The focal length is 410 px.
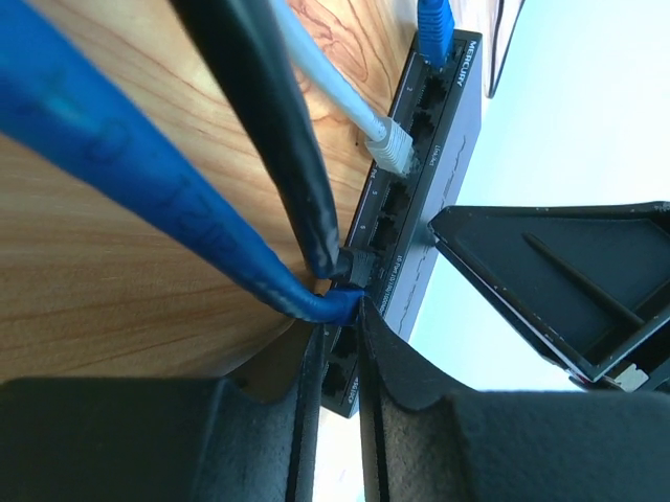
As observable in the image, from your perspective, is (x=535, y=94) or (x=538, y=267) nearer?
(x=538, y=267)

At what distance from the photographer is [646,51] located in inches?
16.83

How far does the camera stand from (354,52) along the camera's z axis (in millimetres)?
121

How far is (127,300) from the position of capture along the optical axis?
0.235 ft

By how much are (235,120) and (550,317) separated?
0.409 ft

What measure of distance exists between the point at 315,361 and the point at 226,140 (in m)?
0.06

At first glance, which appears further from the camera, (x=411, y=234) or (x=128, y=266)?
(x=411, y=234)

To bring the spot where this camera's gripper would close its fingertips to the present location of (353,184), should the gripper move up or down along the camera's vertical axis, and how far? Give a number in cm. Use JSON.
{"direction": "up", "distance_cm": 4.6}

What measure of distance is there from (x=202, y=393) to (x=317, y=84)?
7.6cm

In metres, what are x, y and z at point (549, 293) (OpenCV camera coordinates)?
(0.075, 0.014, 0.147)

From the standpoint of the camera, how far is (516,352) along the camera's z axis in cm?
49.5

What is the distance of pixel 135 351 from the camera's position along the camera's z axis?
77mm

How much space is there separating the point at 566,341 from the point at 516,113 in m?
0.41

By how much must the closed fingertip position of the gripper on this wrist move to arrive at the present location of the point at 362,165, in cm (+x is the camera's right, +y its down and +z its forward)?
(0.9, -5.4, 0.7)

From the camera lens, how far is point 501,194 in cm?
48.6

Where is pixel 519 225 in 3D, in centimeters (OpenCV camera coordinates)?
(6.8, -1.1, 15.6)

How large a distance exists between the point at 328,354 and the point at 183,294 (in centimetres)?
8.4

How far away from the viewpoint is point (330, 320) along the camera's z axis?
127 mm

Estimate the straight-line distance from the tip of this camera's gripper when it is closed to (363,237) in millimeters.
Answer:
31

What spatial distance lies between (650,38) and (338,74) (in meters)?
0.50

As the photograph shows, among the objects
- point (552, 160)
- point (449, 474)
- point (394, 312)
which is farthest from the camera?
point (552, 160)

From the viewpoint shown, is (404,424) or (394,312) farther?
(394,312)

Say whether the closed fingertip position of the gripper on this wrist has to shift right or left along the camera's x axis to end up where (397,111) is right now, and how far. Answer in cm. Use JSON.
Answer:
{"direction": "right", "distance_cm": 2.3}

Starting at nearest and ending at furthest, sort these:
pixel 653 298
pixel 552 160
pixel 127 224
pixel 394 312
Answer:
pixel 127 224
pixel 653 298
pixel 394 312
pixel 552 160

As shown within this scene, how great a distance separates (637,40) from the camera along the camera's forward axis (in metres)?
0.43

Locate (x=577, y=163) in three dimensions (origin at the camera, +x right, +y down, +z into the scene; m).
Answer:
(0.265, -0.102, 0.456)

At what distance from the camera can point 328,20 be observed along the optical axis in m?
0.10
